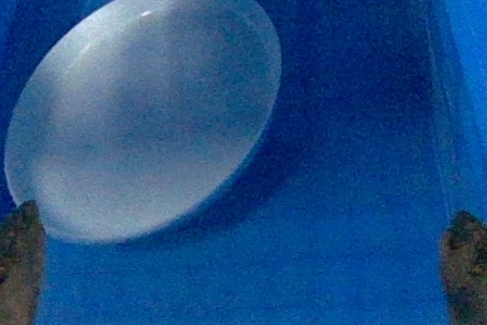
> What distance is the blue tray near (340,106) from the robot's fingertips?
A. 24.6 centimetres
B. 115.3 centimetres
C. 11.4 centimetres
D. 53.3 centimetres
A
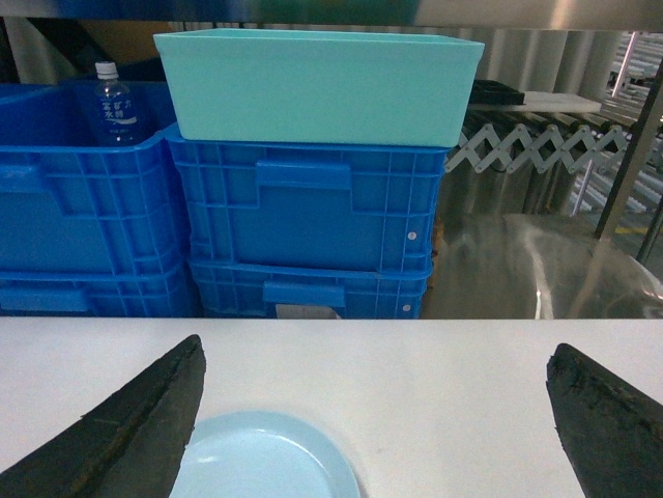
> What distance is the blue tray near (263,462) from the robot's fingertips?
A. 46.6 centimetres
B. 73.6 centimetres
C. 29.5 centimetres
C
